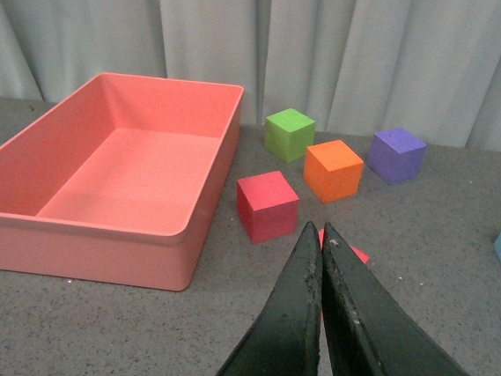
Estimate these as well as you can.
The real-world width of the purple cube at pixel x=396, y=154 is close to 3.2 inches.
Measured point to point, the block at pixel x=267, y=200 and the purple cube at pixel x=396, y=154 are 8.9 inches apart.
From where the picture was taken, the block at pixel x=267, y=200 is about 16.5 inches away.
